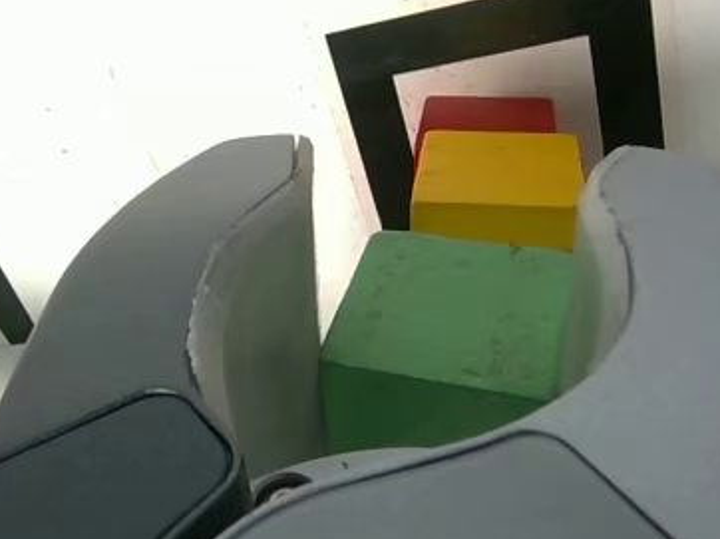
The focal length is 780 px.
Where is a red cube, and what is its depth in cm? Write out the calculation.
Position in the image: (448, 114)
Edges: (419, 131), (549, 101)
Apparent size = sqrt((549 - 419)**2 + (131 - 101)**2) = 133 px
Physical size ~ 4.3 cm
Depth = focal length * physical size / apparent size = 780 * 4.3 / 133 = 25.2 cm
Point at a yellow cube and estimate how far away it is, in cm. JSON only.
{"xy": [514, 203], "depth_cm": 17.8}
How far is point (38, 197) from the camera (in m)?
0.312
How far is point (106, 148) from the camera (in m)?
0.292
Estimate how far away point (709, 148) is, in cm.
24.5
